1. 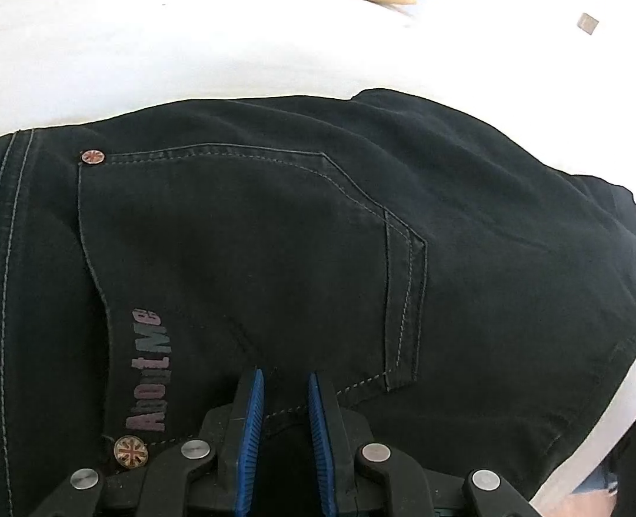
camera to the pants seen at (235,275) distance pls 0.132 meters
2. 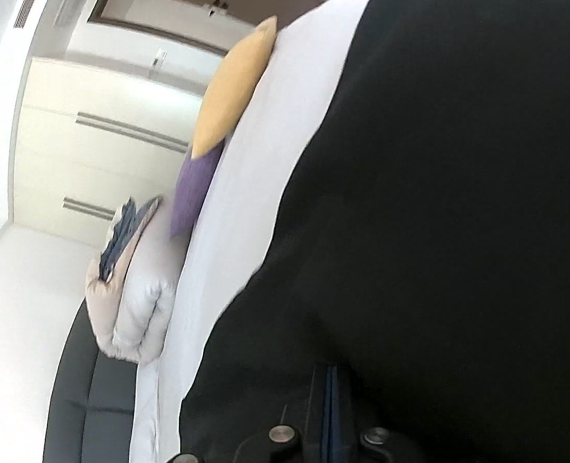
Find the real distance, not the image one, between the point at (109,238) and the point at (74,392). 1.082 meters
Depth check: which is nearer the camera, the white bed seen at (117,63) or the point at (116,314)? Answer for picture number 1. the point at (116,314)
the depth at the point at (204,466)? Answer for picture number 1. 0.067 meters
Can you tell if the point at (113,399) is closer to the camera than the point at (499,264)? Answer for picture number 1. yes
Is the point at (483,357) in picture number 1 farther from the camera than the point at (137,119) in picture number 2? no
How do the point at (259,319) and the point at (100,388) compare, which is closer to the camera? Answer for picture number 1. the point at (100,388)
